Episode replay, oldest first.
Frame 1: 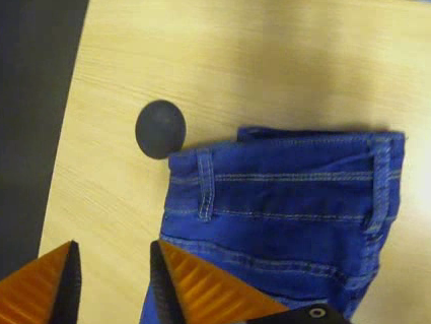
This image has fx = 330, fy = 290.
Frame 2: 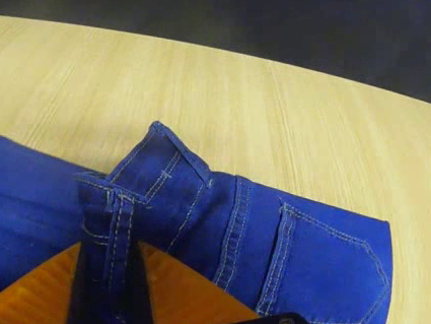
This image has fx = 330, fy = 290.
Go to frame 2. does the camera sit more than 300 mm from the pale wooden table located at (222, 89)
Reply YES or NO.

YES

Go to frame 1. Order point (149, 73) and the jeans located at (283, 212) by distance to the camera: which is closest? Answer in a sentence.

When point (149, 73) and the jeans located at (283, 212) are compared by distance to the camera, the closer is the jeans located at (283, 212).

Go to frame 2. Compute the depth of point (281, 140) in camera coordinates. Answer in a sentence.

The estimated depth of point (281, 140) from the camera is 411 mm.

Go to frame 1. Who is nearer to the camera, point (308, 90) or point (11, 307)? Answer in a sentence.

The nearer to the camera, of point (308, 90) and point (11, 307), is point (11, 307).

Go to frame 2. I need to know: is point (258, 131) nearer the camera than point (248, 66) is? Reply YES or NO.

YES

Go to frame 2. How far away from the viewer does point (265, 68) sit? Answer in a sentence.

Point (265, 68) lies at roughly 489 mm from the camera.

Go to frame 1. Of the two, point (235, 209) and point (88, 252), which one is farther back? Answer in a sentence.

Of point (235, 209) and point (88, 252), the one farther from the camera is point (88, 252).

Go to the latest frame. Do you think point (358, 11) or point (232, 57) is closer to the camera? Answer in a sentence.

The nearer to the camera, of point (358, 11) and point (232, 57), is point (358, 11).

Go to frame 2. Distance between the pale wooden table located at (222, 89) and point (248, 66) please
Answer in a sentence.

A string stretched from the pale wooden table located at (222, 89) to point (248, 66) would measure 83 mm.

